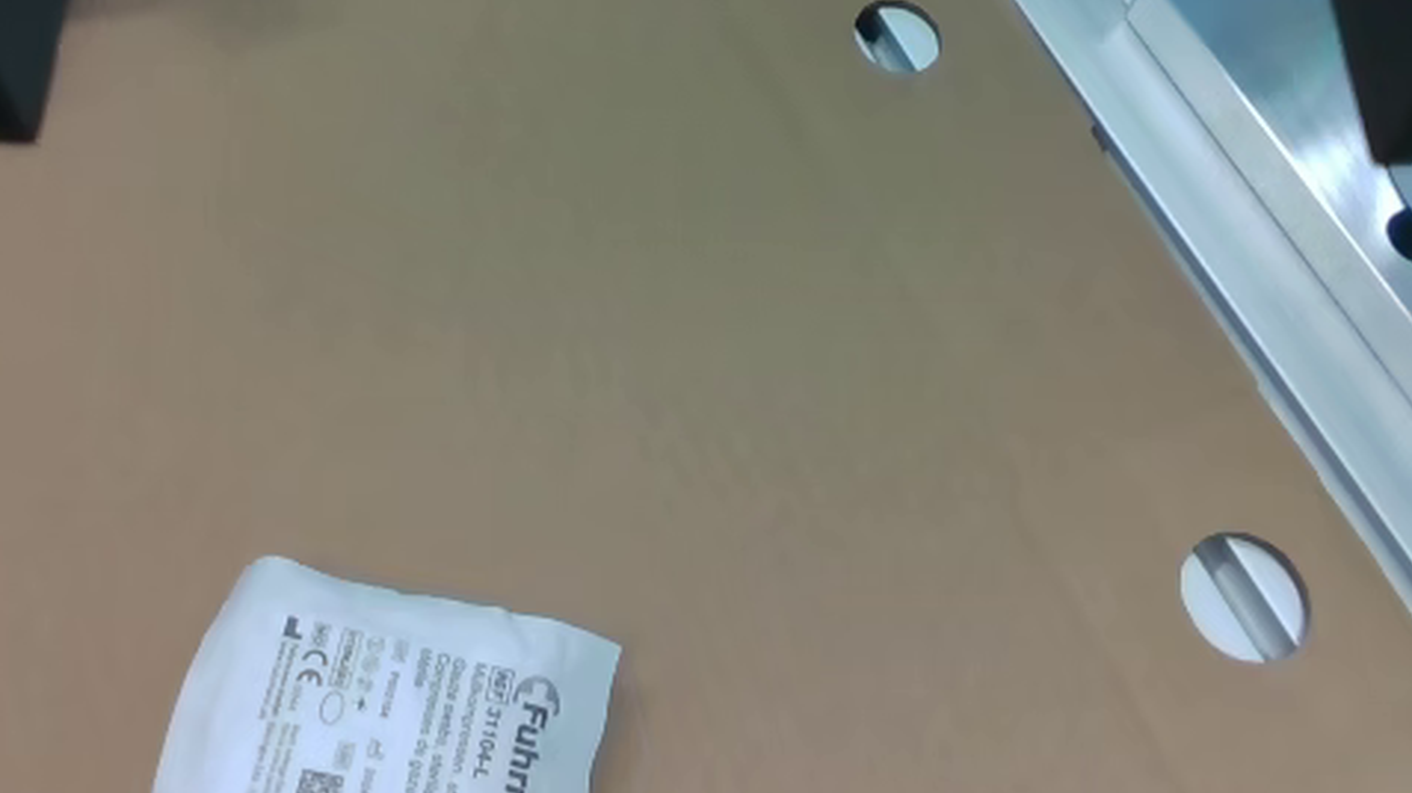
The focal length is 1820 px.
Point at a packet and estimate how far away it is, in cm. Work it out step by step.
Location: (389, 714)
Endpoints: (179, 694), (586, 787)
Span in pixels = √((586 − 179)² + (787 − 694)²) = 417 px
Real span ≈ 8.5 cm
Distance = focal length × real span / span in pixels = 1820 × 8.5 / 417 = 37.1 cm
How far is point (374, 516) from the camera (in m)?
0.420
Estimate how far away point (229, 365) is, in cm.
43.5
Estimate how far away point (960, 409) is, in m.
0.455
